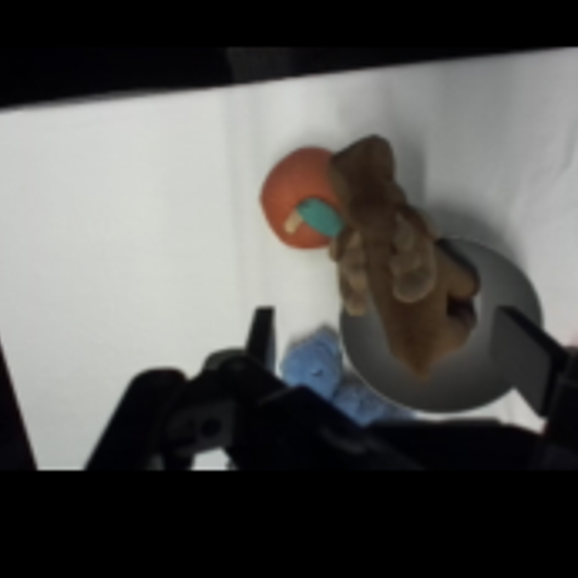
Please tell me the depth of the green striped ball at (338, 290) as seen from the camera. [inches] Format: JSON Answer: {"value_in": null}
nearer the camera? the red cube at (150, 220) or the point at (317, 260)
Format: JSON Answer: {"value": null}
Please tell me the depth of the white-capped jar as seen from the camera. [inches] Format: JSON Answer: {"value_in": null}
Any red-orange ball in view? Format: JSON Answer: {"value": true}
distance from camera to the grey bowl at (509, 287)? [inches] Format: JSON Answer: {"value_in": 13.9}
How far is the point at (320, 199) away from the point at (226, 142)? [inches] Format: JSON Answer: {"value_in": 5.4}
